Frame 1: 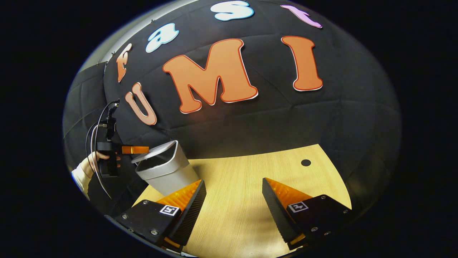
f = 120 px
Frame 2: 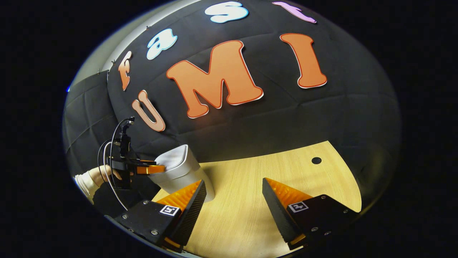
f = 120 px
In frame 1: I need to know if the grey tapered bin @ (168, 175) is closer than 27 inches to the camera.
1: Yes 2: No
1
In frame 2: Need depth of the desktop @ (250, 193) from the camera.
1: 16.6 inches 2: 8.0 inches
1
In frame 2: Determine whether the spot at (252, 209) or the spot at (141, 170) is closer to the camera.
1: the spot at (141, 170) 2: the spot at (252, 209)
1
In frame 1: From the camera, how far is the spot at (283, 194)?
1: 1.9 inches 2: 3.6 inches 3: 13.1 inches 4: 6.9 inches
2
